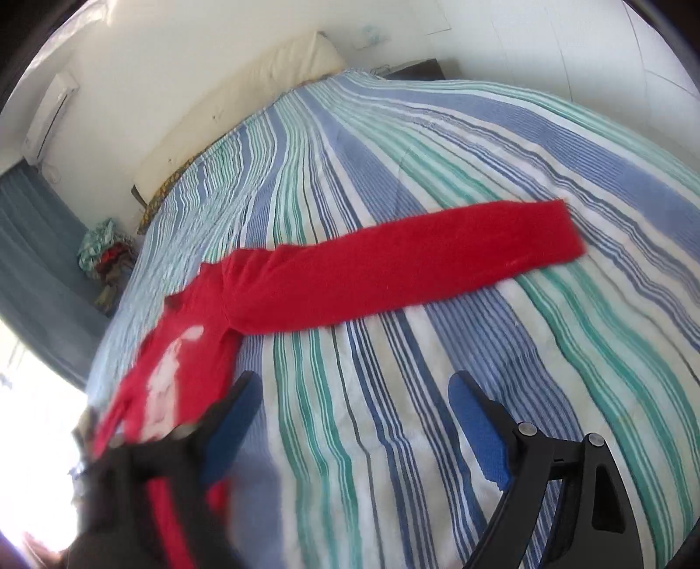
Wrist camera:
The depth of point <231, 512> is six inches.
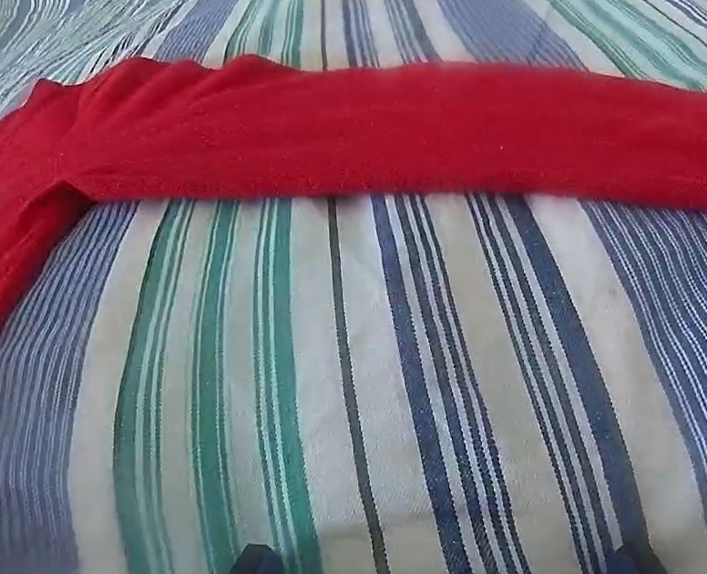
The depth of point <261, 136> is nine inches.
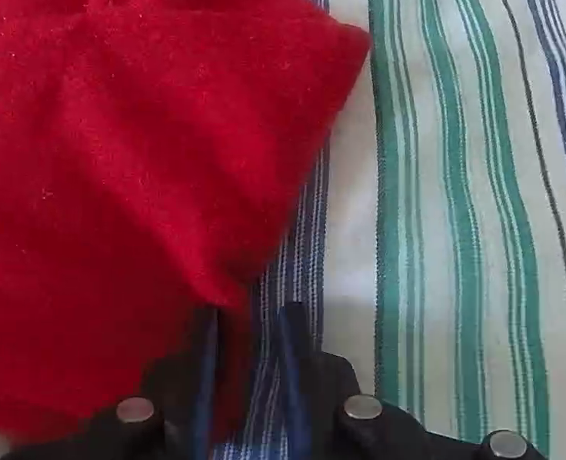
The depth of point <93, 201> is four inches.
